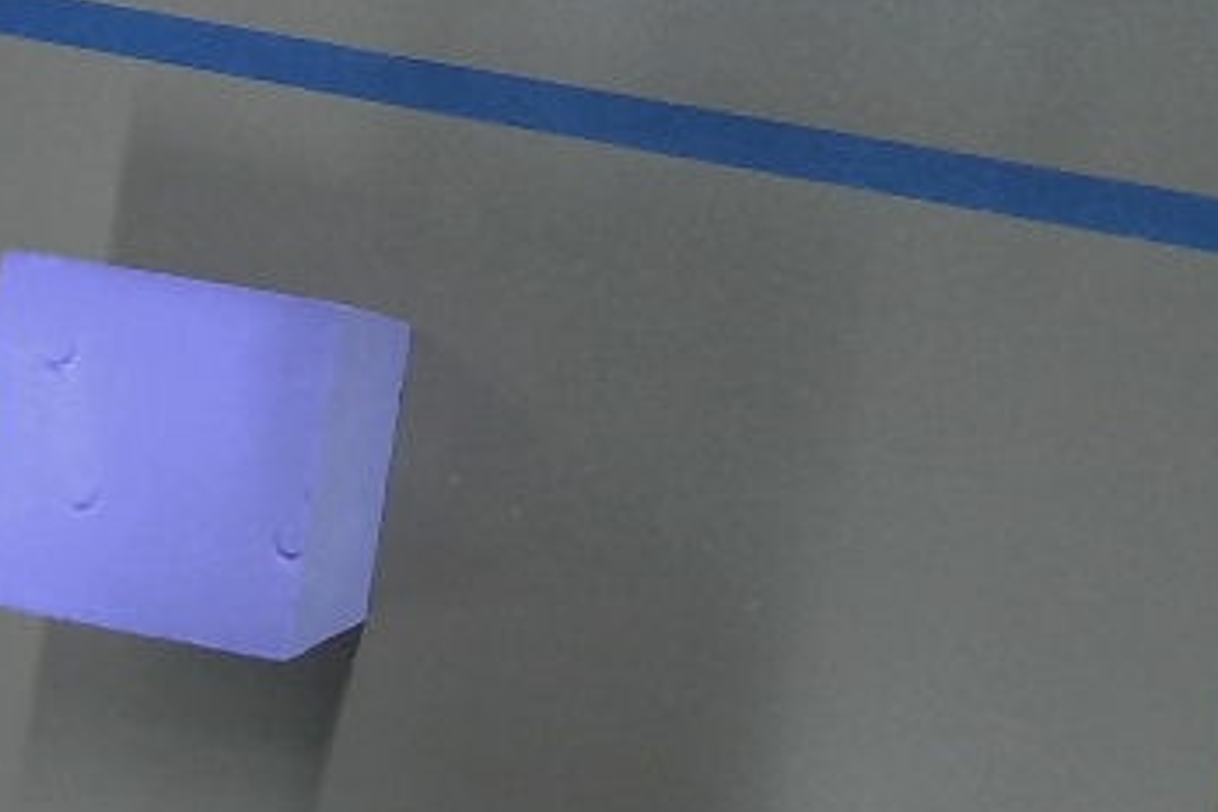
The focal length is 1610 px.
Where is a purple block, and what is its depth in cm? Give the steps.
Position in the image: (180, 446)
Edges: (149, 635), (207, 286)
Size in the image = sqrt((207 - 149)**2 + (635 - 286)**2) = 354 px
Actual size ~ 5.9 cm
Distance = focal length * actual size / size in the image = 1610 * 5.9 / 354 = 26.8 cm
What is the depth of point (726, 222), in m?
0.32
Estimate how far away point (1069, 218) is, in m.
0.31
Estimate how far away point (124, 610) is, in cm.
26.9
